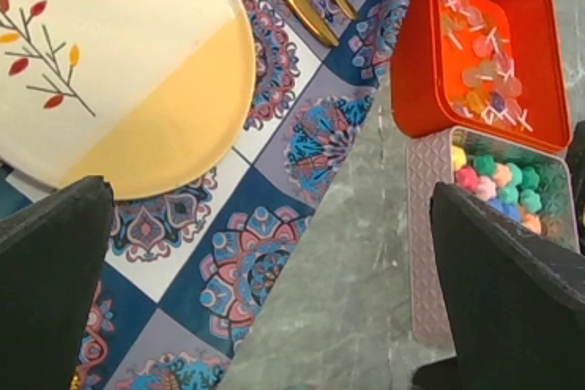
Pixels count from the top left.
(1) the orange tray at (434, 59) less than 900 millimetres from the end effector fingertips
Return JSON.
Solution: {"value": true}
